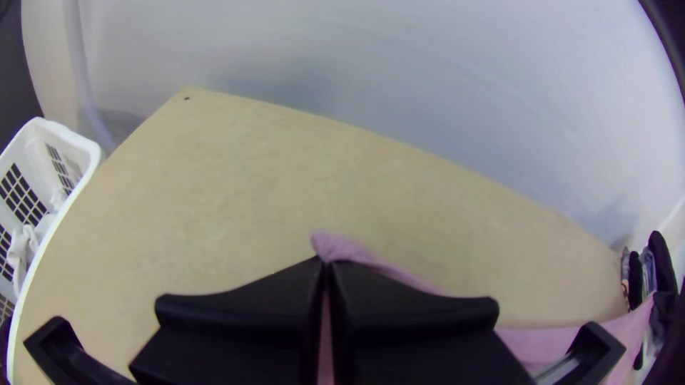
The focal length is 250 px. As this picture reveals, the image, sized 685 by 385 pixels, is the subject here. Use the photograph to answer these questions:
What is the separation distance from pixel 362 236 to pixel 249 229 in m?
0.08

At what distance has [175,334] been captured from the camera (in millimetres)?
37

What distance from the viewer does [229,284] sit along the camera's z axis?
0.464 ft

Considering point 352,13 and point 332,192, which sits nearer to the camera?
point 332,192

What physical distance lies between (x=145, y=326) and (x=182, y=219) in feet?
0.28

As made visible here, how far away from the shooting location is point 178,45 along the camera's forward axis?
277 mm

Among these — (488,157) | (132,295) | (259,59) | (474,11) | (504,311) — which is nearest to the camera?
(132,295)

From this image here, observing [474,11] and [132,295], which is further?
[474,11]

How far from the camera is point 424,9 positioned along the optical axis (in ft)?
0.66

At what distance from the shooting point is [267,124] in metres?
0.24

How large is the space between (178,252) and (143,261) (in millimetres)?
29

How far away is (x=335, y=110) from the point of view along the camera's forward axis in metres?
0.33

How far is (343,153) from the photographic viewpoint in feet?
0.77

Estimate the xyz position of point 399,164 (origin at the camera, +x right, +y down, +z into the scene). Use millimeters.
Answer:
(75, -33, 240)

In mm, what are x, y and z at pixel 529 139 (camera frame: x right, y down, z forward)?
(317, -90, 276)

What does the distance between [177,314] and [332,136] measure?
0.23m

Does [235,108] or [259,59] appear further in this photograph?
[259,59]

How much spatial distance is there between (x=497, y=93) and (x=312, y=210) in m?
0.29

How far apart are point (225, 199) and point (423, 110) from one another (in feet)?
0.89

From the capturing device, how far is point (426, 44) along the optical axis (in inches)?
9.19

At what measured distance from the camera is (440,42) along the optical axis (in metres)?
0.23

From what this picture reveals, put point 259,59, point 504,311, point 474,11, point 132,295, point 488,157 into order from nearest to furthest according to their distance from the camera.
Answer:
point 132,295, point 504,311, point 474,11, point 259,59, point 488,157

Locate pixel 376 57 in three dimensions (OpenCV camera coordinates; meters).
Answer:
(0.063, -0.172, 0.263)
